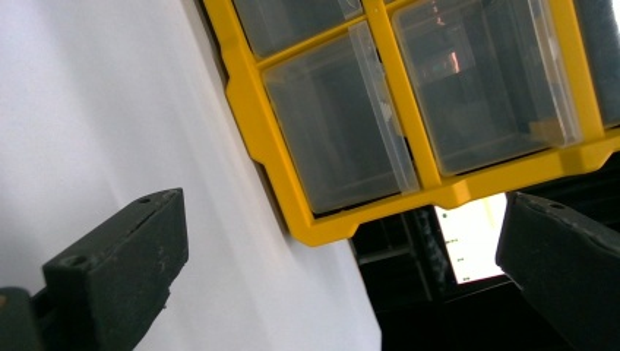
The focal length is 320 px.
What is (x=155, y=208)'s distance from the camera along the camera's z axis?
0.074 m

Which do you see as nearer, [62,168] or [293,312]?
[62,168]

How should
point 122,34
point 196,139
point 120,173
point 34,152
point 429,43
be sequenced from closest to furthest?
1. point 34,152
2. point 120,173
3. point 122,34
4. point 196,139
5. point 429,43

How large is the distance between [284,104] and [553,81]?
0.549 feet

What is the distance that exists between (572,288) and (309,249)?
224mm

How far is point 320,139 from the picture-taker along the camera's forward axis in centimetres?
22.8

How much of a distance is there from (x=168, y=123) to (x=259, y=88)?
0.267ft

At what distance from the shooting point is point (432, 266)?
1.045 m

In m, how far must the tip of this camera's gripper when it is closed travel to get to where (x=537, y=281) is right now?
0.062

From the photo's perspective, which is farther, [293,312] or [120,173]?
[293,312]

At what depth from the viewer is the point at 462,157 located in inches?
8.20

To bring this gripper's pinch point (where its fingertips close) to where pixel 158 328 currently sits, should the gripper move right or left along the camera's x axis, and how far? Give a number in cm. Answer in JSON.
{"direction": "left", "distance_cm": 6.3}

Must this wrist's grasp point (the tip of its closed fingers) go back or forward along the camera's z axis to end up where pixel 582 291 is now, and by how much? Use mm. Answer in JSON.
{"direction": "back", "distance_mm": 45}

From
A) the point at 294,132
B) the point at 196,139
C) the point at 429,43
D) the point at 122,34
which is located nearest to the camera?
the point at 122,34

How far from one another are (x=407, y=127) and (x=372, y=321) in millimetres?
295

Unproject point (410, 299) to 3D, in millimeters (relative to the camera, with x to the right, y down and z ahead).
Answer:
(462, 568, 1455)

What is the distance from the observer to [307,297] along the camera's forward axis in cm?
24.8

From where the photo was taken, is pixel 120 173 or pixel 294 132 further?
pixel 294 132

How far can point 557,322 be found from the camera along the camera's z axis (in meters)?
0.074

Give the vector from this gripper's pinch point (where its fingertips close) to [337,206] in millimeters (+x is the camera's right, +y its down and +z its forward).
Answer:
(11, 17, 122)

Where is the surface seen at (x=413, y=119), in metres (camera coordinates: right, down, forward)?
(0.067, -0.036, 0.205)

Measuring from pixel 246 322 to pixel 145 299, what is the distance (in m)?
0.110

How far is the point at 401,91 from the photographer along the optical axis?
204 mm

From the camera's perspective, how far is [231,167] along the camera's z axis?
0.667 feet

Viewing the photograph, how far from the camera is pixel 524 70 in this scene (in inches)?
7.52

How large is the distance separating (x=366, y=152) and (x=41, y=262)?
179mm

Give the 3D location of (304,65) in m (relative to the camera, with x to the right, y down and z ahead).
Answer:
(-0.003, -0.077, 0.221)
